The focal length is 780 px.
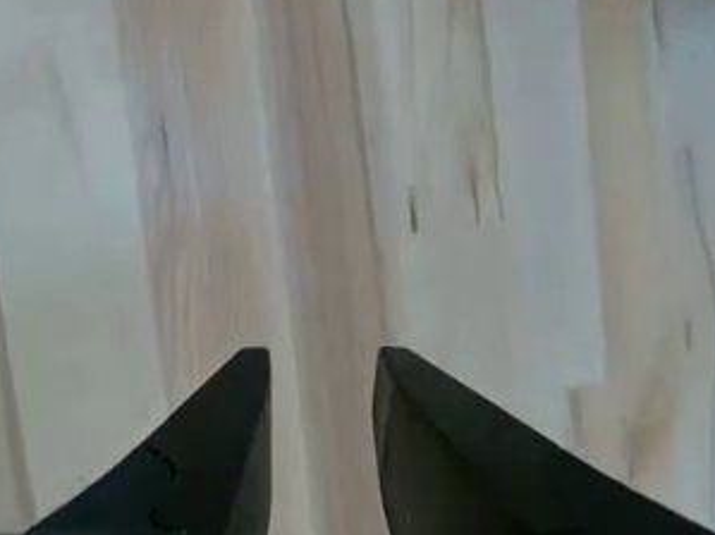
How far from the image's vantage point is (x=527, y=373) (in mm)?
297

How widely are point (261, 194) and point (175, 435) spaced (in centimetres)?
17.2

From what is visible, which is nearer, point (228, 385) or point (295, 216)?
point (228, 385)

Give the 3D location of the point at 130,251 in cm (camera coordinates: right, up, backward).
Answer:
(-6.7, 0.5, -22.2)

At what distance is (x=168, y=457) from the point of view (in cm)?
7.1

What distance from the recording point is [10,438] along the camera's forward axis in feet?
0.68

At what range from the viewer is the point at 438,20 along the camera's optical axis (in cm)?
27.2

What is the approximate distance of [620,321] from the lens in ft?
1.05

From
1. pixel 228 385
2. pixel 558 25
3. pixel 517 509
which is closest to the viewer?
pixel 517 509

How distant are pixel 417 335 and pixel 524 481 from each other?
202mm

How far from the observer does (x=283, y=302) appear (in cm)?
24.7

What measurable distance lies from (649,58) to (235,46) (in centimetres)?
17.4

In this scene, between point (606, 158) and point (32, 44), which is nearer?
point (32, 44)

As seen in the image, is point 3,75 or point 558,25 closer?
point 3,75

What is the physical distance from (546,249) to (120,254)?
0.16 m

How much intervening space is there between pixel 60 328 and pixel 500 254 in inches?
6.15

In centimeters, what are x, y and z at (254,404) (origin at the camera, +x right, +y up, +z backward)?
(-1.2, -1.5, -8.6)

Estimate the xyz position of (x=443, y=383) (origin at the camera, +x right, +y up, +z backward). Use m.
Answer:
(0.010, -0.014, -0.096)

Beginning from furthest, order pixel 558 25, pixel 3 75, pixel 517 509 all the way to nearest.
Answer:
pixel 558 25 → pixel 3 75 → pixel 517 509

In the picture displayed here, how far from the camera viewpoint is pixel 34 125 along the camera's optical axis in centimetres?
20.7

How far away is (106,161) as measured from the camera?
0.713ft

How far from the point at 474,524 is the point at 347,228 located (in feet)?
0.61

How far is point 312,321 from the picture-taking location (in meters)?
0.25
